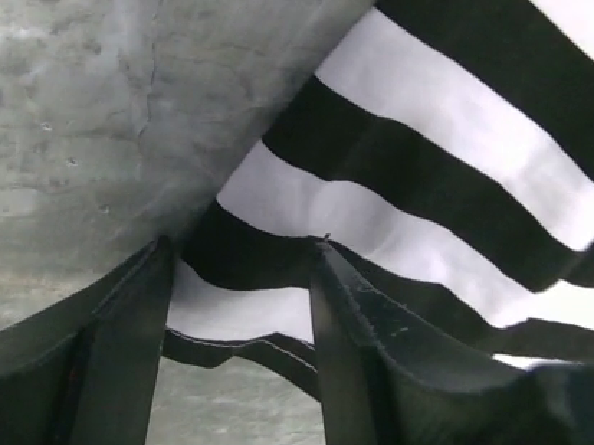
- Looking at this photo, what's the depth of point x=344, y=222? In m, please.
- The camera is 0.151 m from point x=344, y=222.
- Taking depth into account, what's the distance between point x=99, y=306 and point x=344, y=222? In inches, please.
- My estimate is 2.9 in.
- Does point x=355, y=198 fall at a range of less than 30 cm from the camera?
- Yes.
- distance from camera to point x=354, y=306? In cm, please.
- 10.0 cm from the camera.
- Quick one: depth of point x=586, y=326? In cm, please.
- Somewhere near 21.1 cm.
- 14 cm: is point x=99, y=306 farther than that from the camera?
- No.
